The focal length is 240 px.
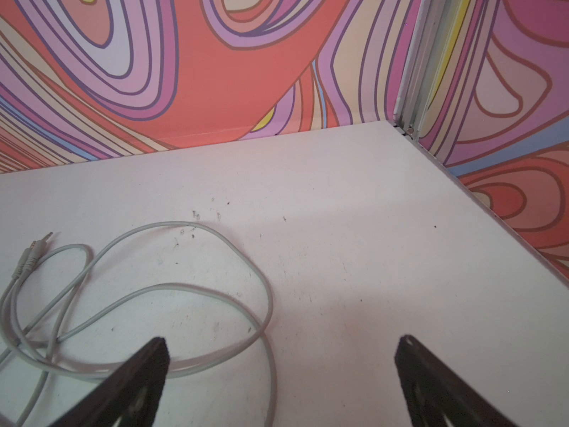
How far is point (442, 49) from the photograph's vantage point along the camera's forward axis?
1.152ft

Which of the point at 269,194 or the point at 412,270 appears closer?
the point at 412,270

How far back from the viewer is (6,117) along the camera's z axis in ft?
1.16

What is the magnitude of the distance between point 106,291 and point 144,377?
17.5 cm

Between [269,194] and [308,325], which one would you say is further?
[269,194]

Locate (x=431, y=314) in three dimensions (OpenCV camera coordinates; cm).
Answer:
(10.9, 7.0, 17.9)

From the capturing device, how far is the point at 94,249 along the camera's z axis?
24.5cm

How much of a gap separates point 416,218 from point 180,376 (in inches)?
9.57

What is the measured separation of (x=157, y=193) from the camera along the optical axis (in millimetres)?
303

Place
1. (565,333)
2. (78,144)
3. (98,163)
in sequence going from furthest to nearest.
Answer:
1. (78,144)
2. (98,163)
3. (565,333)

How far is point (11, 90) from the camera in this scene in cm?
33.6

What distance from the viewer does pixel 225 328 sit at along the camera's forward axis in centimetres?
18.1

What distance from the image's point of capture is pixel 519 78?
0.26 metres

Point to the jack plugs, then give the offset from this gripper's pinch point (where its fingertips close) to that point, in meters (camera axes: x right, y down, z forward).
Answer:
(33, 251), offset (-0.252, -0.014, 0.145)

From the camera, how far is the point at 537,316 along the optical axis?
0.17 metres

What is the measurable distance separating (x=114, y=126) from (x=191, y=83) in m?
0.14

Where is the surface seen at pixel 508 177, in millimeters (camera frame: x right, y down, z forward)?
(265, -40, 286)

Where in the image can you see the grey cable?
(175,226)

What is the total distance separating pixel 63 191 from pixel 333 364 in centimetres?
38.8
